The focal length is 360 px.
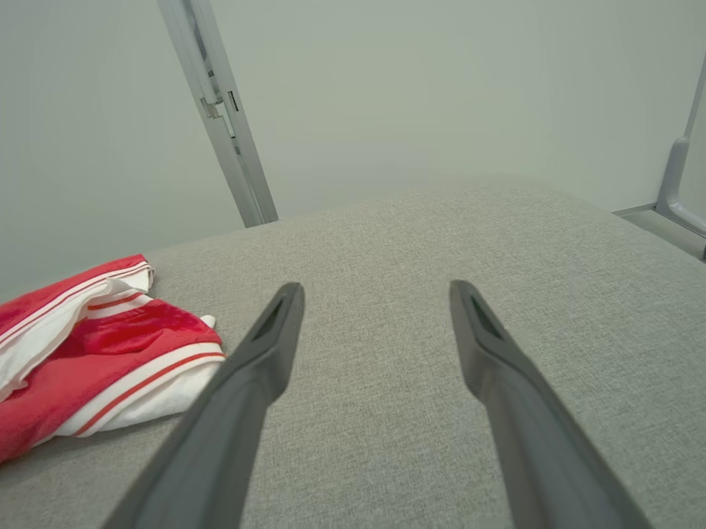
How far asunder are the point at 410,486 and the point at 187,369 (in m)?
0.152

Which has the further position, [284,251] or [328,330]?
[284,251]

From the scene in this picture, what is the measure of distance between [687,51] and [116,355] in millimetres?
1119

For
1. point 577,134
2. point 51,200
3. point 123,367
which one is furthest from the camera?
point 577,134

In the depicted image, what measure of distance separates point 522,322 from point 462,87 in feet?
1.983

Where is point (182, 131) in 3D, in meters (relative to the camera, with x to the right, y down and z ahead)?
(-0.318, -0.247, 0.671)

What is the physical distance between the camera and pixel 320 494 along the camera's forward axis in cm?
18.4

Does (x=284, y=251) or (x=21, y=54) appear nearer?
(x=284, y=251)

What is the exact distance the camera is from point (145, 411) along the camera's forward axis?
0.221 m

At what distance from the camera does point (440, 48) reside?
0.659 m

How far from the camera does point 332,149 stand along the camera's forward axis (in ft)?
2.412

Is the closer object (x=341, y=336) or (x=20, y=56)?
(x=341, y=336)

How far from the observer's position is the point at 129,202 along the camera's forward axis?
72.3cm

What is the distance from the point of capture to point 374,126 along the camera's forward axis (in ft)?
2.365

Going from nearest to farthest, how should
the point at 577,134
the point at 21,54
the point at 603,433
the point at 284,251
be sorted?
the point at 603,433, the point at 284,251, the point at 21,54, the point at 577,134

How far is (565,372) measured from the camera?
0.216m

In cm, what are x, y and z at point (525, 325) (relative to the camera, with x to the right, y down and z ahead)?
(12.1, 4.3, 24.9)

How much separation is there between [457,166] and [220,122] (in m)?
0.494

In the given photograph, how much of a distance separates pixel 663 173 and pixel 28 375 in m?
1.222

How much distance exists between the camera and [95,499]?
19.6 centimetres

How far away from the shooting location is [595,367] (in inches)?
8.49

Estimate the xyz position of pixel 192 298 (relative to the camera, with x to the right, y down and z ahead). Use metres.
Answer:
(-0.149, 0.032, 0.337)

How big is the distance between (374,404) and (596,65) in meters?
0.849
